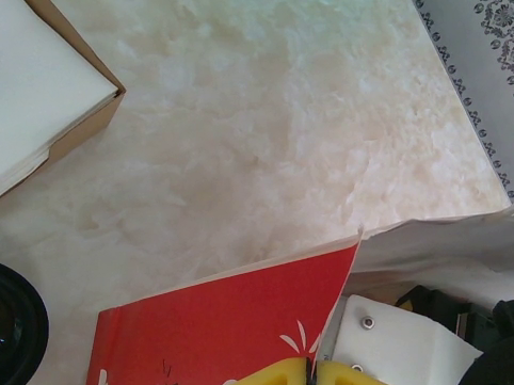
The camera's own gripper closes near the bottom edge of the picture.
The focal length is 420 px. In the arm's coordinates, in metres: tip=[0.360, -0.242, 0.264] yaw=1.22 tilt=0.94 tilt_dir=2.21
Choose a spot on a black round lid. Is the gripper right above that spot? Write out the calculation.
Black round lid: at (11, 317)
Spot straight below the gripper: (100, 363)
Offset right in the image ≈ -0.053 m
Offset up in the image ≈ 0.026 m
Image right, in the arm's axes = (cos(yaw), sin(yaw)) = (cos(1.22), sin(1.22)) = (0.344, 0.939)
Image up, in the arm's axes = (-sin(yaw), cos(yaw)) = (-0.939, 0.344)
Move = offset right · image right + offset up · image up = -0.053 · (0.344, 0.939) + 0.026 · (-0.939, 0.344) = (-0.043, -0.041) m
Target = tip + move = (0.360, -0.242) + (-0.043, -0.041) = (0.317, -0.283) m
Length of the move = √((-0.043)² + (-0.041)²) = 0.059 m
Lined up (within 0.02 m)? 0.059 ≥ 0.02, so no
